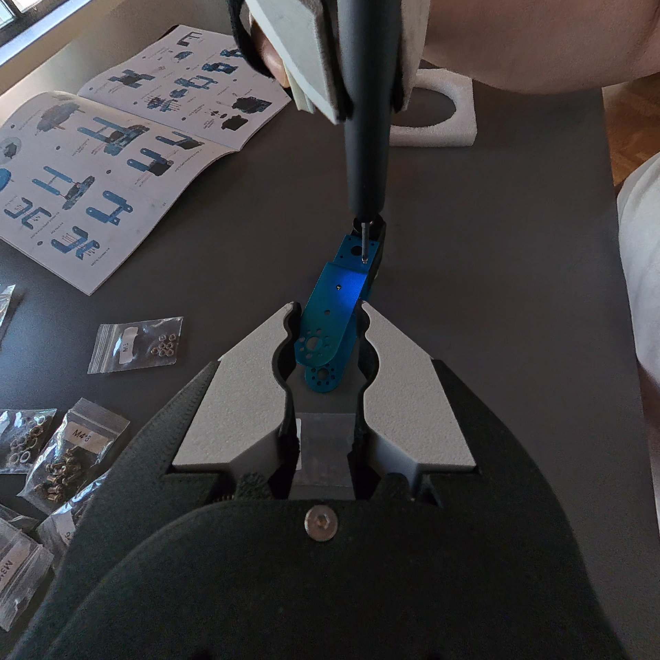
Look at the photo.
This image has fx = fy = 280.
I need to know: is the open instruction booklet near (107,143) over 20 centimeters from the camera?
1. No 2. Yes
2
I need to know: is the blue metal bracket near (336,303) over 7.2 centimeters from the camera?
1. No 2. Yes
2
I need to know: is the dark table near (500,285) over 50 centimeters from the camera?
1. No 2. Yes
1
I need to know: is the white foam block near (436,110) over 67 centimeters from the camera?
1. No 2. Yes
1
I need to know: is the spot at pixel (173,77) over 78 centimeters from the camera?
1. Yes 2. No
2
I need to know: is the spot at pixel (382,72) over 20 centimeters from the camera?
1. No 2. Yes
1
